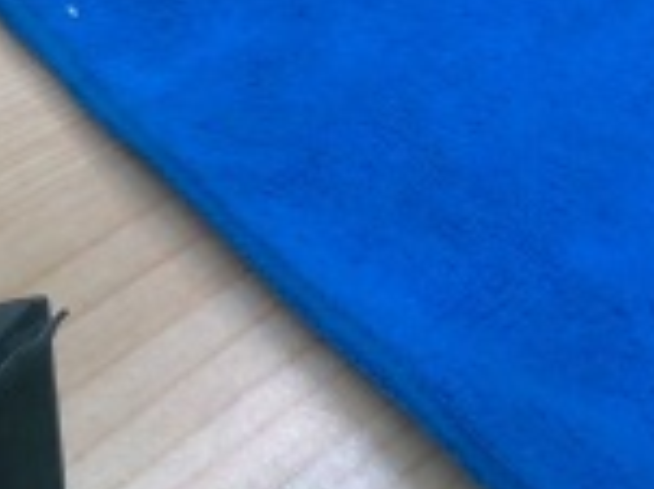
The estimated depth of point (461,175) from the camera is 177 mm.
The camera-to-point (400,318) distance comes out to 159 mm.
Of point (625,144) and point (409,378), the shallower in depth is point (409,378).
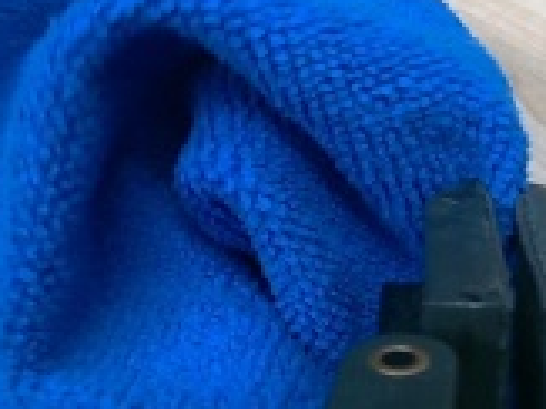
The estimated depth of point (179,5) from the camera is 100 mm.
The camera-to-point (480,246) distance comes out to 83 mm.
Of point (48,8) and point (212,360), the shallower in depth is point (212,360).
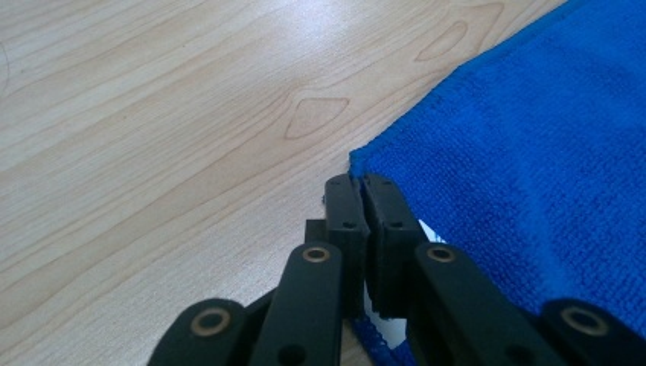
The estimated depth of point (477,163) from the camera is 101 mm.
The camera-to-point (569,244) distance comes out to 91 mm.
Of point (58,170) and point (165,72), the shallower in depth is point (58,170).
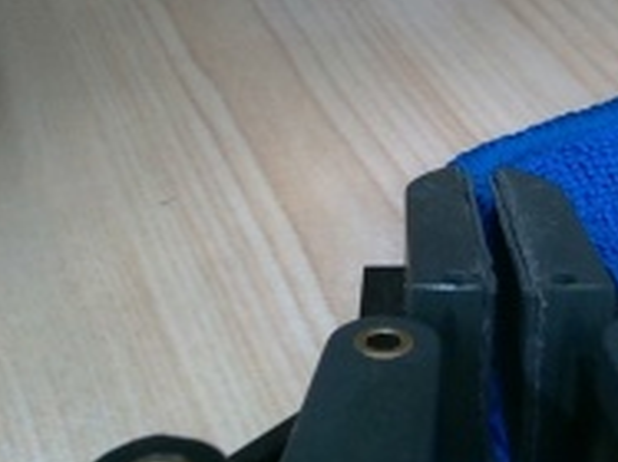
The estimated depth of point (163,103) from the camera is 165 mm.
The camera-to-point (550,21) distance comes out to 153 mm.
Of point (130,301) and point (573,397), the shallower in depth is point (573,397).
